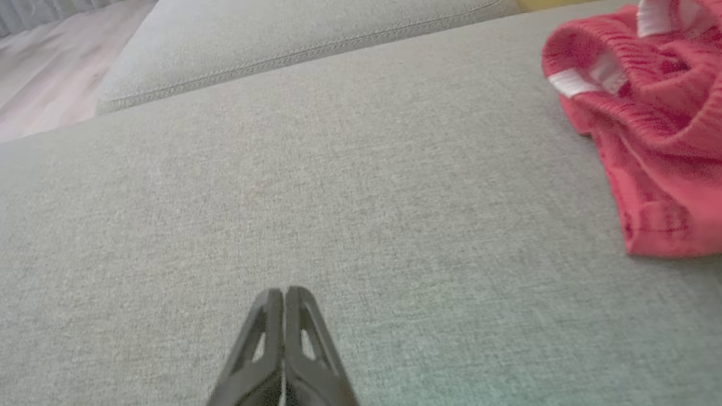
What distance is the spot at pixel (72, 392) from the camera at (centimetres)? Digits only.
14.3
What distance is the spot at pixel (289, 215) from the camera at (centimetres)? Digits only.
20.6
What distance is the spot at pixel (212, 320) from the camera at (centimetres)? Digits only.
16.2
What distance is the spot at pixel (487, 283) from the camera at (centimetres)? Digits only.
16.7
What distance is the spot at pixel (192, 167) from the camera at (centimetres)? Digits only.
25.1
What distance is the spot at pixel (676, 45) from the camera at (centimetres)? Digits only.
21.1
